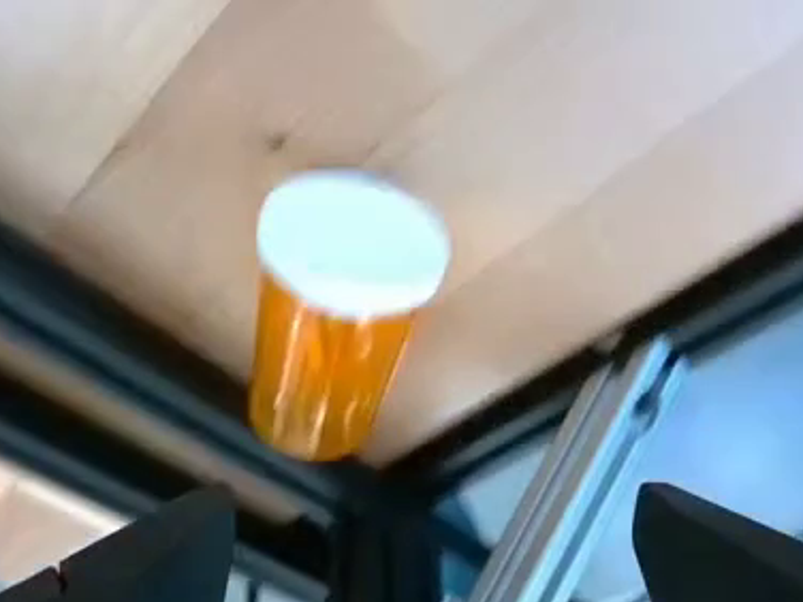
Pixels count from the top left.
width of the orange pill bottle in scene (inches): 1.7
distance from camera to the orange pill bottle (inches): 6.8
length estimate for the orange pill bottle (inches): 3.3
